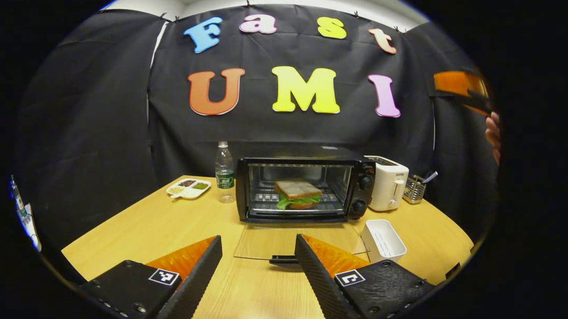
Operator: Please verify whether the lens is less than 70 inches from point (251, 137).
A: No B: Yes
Robot: B
Operator: From the camera, how far is point (187, 148)?
A: 31 inches B: 59 inches C: 9 inches D: 17 inches
Robot: A
Operator: Estimate how far point (389, 157) lies from point (261, 59) in the physical scene.
A: 37 inches B: 81 inches
Robot: A
Operator: Verify: point (389, 157) has smaller depth from the camera than point (151, 206).
A: No B: Yes
Robot: A
Operator: Estimate the camera's range to point (259, 258).
A: 11 inches B: 5 inches C: 7 inches
Robot: A
Operator: What's the camera's distance to point (368, 241)?
A: 29 inches B: 12 inches C: 46 inches D: 19 inches
Robot: B
